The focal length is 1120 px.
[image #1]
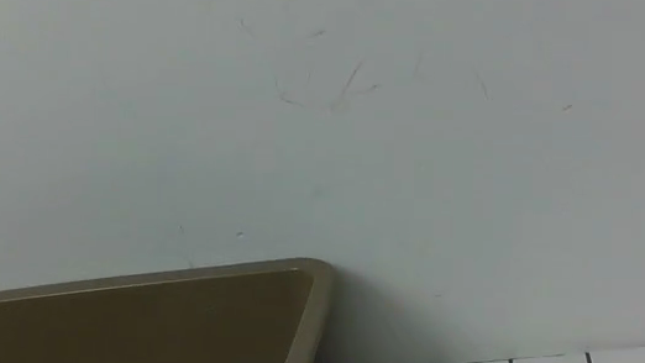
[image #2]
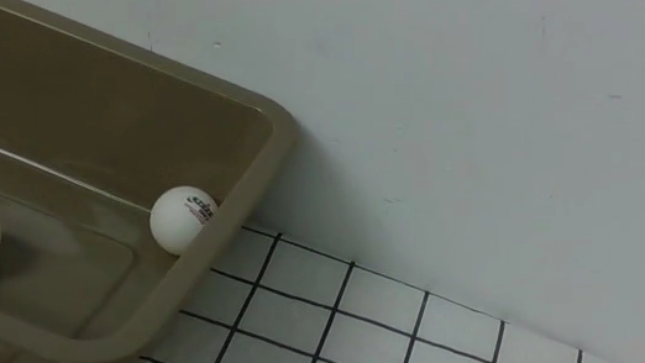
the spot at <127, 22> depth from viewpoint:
63.5 cm
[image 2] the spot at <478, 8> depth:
55.1 cm
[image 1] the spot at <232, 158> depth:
68.3 cm
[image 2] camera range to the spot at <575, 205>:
60.0 cm
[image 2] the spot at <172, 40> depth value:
63.2 cm
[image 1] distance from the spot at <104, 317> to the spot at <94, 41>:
18.6 cm
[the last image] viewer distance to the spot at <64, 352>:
46.8 cm
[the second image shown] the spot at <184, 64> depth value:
63.5 cm
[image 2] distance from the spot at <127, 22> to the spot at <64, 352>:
23.2 cm
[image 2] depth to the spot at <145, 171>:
66.7 cm
